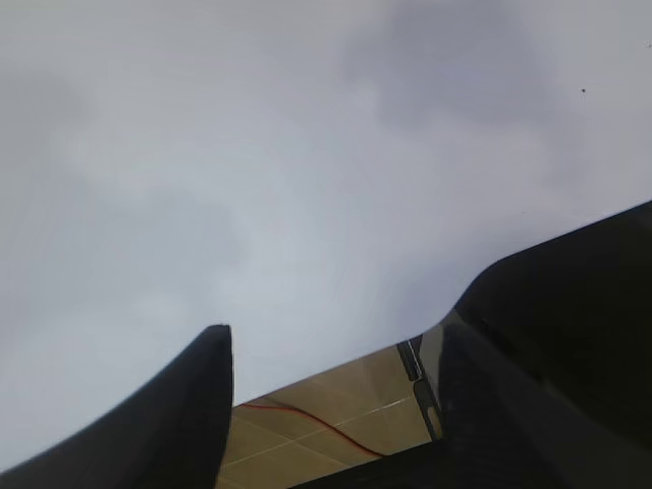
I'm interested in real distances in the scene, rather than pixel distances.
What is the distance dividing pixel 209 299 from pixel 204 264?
0.068 feet

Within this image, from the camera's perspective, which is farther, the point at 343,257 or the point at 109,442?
the point at 343,257

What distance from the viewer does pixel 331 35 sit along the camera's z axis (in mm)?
278

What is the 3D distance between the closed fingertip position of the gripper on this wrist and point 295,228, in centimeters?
17.3

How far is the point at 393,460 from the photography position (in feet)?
0.983

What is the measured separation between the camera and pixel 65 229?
29.8cm

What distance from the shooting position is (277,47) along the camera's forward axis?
280mm

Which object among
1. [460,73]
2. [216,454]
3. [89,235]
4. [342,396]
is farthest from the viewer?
[342,396]

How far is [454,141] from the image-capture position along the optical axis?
0.917ft

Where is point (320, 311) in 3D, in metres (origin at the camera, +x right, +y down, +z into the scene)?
(-0.004, 0.049, 0.293)

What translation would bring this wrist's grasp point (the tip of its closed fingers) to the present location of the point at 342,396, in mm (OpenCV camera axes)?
(32, 330, 955)

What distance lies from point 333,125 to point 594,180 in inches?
5.76

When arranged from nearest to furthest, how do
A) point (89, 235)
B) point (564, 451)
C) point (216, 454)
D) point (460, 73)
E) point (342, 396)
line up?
point (564, 451) < point (216, 454) < point (460, 73) < point (89, 235) < point (342, 396)

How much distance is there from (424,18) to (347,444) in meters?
0.999

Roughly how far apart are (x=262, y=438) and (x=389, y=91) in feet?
3.244

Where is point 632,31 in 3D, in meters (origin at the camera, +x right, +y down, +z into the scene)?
(0.162, -0.104, 0.267)

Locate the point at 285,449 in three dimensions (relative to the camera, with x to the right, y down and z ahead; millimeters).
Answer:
(-89, 482, 1095)

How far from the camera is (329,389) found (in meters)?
1.076

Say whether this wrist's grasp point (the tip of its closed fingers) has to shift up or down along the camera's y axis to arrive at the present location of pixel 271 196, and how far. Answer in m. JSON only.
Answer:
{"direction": "up", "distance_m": 0.050}

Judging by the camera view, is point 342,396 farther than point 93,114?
Yes

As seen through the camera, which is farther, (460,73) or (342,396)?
(342,396)

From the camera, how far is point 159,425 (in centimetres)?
7.7

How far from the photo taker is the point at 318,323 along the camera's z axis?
0.294m

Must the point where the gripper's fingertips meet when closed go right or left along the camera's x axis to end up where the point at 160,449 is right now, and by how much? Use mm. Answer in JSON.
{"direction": "left", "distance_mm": 26}

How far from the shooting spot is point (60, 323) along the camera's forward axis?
0.303 metres

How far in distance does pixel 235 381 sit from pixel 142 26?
21.1cm

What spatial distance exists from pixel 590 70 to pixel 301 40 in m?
0.157
